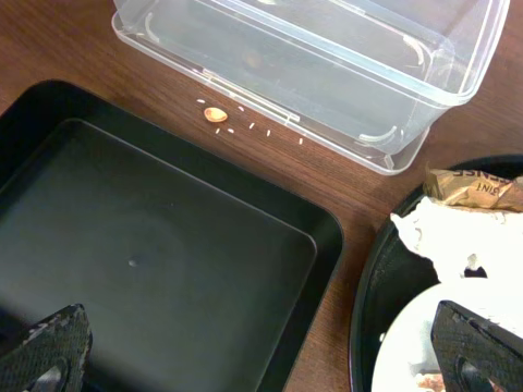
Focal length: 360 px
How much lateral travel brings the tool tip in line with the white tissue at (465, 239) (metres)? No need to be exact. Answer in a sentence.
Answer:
To line the gripper up with the white tissue at (465, 239), it needs to move 0.16 meters right.
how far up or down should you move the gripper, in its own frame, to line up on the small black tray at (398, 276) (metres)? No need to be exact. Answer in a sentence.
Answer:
In gripper coordinates, the vertical correction needed to align with the small black tray at (398, 276) is 0.11 meters down.
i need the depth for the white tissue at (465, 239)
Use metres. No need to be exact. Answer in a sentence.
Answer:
In camera coordinates, the white tissue at (465, 239) has a depth of 0.28 meters.
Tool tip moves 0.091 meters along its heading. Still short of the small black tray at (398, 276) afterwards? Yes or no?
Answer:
yes
